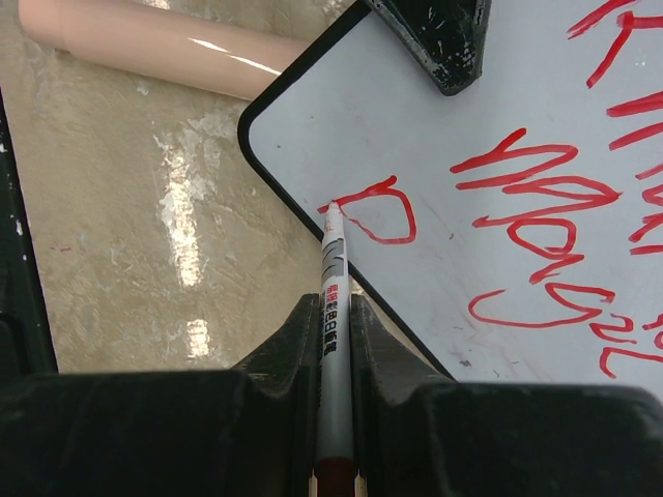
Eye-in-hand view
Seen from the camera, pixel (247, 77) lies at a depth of 19.9 centimeters.
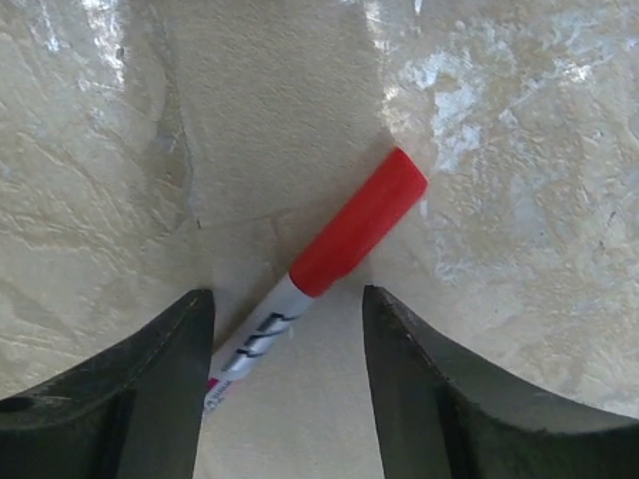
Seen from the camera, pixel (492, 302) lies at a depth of 16.2 centimeters.
